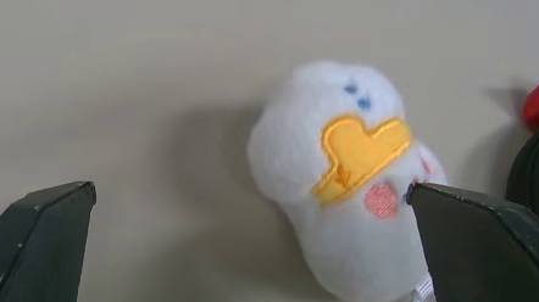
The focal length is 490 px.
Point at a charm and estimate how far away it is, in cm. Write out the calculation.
Position in the image: (350, 182)
Opposite edges: (290, 79), (417, 282)
Size in pixels = √((417 − 290)² + (282 − 79)²) = 239 px
Real size ≈ 6.7 cm
Depth = focal length × real size / size in pixels = 490 × 6.7 / 239 = 13.7 cm
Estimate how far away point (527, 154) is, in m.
0.177
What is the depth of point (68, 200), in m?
0.089
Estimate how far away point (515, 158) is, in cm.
18.1
